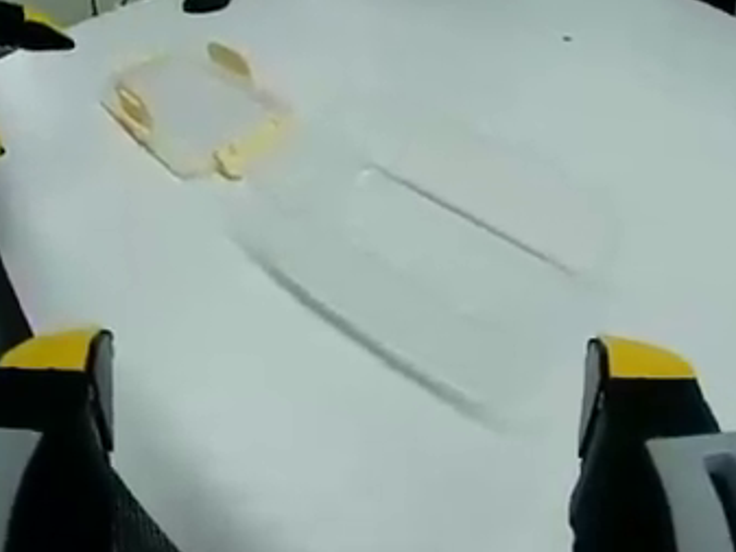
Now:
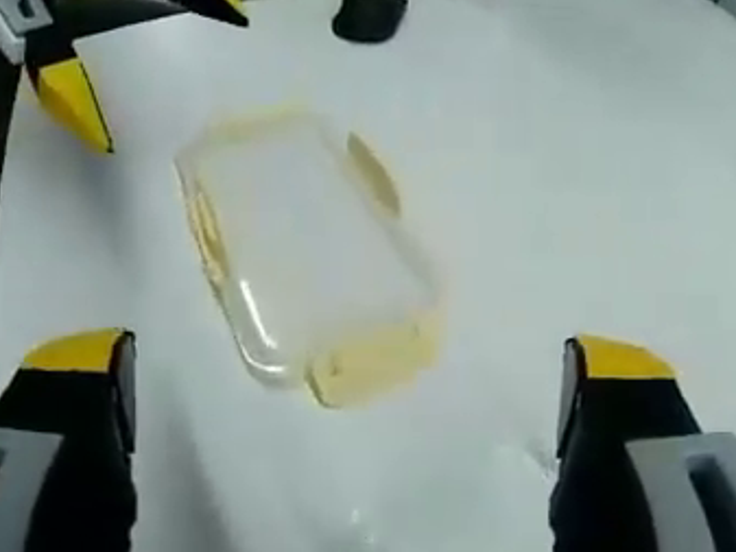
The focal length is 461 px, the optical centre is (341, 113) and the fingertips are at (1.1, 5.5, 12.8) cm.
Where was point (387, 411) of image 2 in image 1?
[273, 170]
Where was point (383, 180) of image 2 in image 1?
[237, 61]
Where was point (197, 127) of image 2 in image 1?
[107, 75]
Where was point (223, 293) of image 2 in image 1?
[152, 143]
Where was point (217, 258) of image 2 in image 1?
[145, 124]
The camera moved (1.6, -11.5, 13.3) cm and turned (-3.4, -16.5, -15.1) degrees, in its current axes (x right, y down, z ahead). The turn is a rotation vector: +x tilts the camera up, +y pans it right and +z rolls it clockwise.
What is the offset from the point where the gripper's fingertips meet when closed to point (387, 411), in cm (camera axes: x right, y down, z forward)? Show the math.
Match in image 1: (273, 170)
Lens distortion: too large to triangulate
Depth by eye ≈ 17.8 cm
Right of the camera ≈ 2.1 cm
Down from the camera ≈ 13.6 cm
Offset = (right, down, depth) - fingertips = (2.1, 13.6, 17.8) - (1.1, 5.5, 12.8) = (1.0, 8.1, 5.0) cm
Would the fingertips close on that exact spot? no
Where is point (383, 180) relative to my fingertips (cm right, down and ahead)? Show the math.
Match in image 1: (237, 61)
Lens distortion: small
Corrected for the turn = (237, 61) rotated by (3.4, 16.5, 15.1) degrees = (390, 27)
Shift in y = 27 - 180 = -153 px
Pixels from centre = 27 - 113 = -86 px
Depth = (focal length · move down - pixels from centre · move ahead) / shift = (461 · (-11.5) - (-86) · 13.3) / (-153) = (-5301.5 - (-1143.8)) / (-153) = -4157.7 / (-153) = 27.2 cm
Right of the camera = (x - centre x) · depth / focal length = (383 - 341) · 27.2 / 461 = 2.5 cm
Down from the camera = (y - centre y) · depth / focal length = (180 - 113) · 27.2 / 461 = 4.0 cm
Offset = (right, down, depth) - fingertips = (2.5, 4.0, 27.2) - (1.1, 5.5, 12.8) = (1.4, -1.5, 14.4) cm
Would the fingertips close on that exact spot? no
